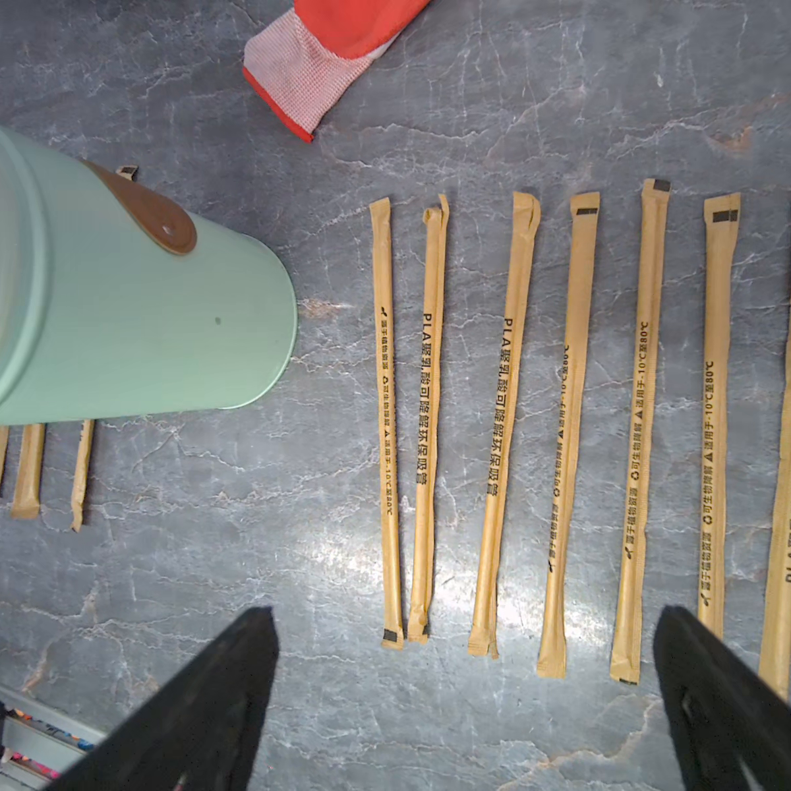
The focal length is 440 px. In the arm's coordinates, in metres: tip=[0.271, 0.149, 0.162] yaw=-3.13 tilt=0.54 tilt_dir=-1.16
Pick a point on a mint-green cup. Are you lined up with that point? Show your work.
Mint-green cup: at (11, 308)
Going straight down, the gripper lands at: (525, 495)
Gap right in the picture ≈ -0.142 m
Gap up in the picture ≈ 0.073 m
Picture right, in the arm's axes = (cos(yaw), sin(yaw)) = (cos(-3.13), sin(-3.13)) = (-1.000, -0.012)
Picture up, in the arm's axes = (-sin(yaw), cos(yaw)) = (0.012, -1.000)
Move = gap right * picture right + gap up * picture up = -0.142 * (-1.000, -0.012) + 0.073 * (0.012, -1.000) = (0.143, -0.071) m
New position = tip + move = (0.271, 0.149) + (0.143, -0.071) = (0.414, 0.078) m
Length of the move = sqrt(0.143^2 + (-0.071)^2) = 0.160 m
Lined up (within 0.02 m)? 0.160 >= 0.02, so no
